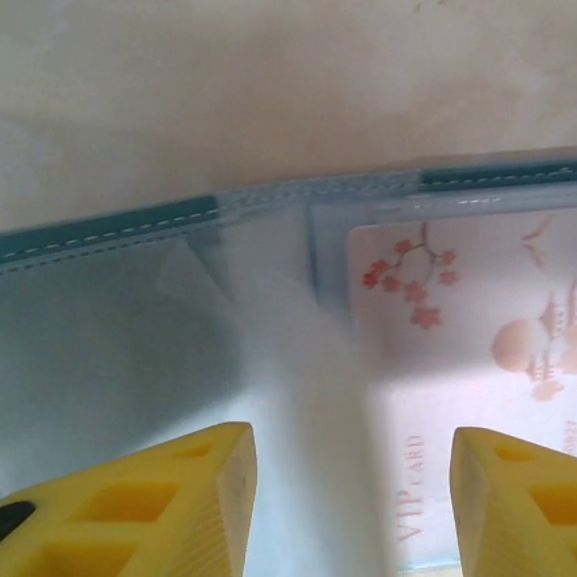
**Question:** Gripper aimed at the pinkish-white card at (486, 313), within 4.4 centimetres?
**Answer:** yep

**Question:** Forward gap along the gripper's pointing direction between gripper tips and the pinkish-white card? Answer in centimetres. Write numbers in words.
**Answer:** three centimetres

